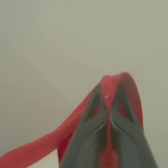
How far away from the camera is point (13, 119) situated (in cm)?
59.5

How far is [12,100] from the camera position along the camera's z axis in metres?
0.588

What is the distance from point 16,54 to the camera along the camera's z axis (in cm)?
55.6

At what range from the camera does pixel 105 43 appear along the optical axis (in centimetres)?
47.9

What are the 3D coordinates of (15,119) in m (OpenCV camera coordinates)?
(-0.177, 0.092, 0.593)

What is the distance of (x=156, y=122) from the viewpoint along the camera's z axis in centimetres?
46.8

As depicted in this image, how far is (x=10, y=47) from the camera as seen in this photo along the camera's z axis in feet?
1.824

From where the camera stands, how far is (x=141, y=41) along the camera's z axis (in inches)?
17.62

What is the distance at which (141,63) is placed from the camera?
17.85 inches

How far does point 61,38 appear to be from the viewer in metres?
0.516
